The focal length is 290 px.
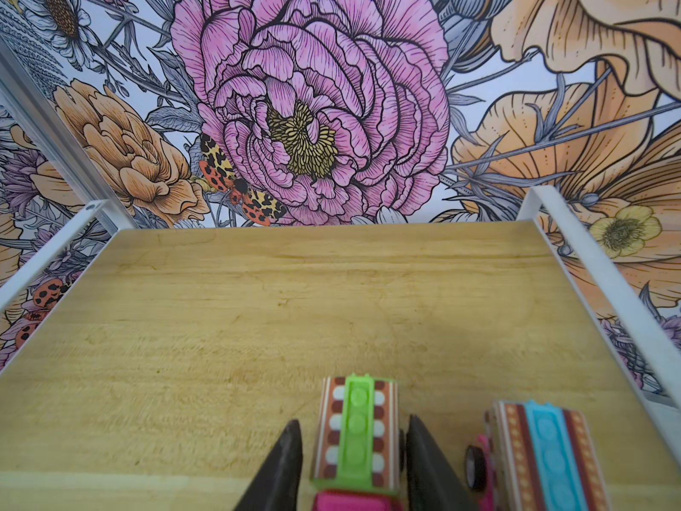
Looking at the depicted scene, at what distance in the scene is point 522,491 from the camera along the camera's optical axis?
0.227 ft

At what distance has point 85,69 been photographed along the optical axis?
17.25 inches

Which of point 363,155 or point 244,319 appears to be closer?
point 244,319

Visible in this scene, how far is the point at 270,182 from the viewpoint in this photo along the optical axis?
445 millimetres

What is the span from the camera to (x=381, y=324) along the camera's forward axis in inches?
5.65

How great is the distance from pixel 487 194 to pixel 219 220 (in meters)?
0.460

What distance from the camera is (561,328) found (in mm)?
133

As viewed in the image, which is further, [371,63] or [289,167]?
[289,167]

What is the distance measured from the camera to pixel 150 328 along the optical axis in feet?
0.507

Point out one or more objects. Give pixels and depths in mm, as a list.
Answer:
- green-topped truck (357, 411): 85 mm
- blue-topped truck (545, 452): 73 mm

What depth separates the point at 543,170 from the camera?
0.288m

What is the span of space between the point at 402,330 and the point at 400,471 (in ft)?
0.216

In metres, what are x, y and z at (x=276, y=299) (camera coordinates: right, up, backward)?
(-0.035, -0.024, -0.160)

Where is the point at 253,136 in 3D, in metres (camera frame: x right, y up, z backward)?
(-0.117, 0.149, -0.404)

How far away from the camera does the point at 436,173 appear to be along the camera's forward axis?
0.334 m

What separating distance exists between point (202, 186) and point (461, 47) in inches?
17.07

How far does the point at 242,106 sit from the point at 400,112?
0.668ft
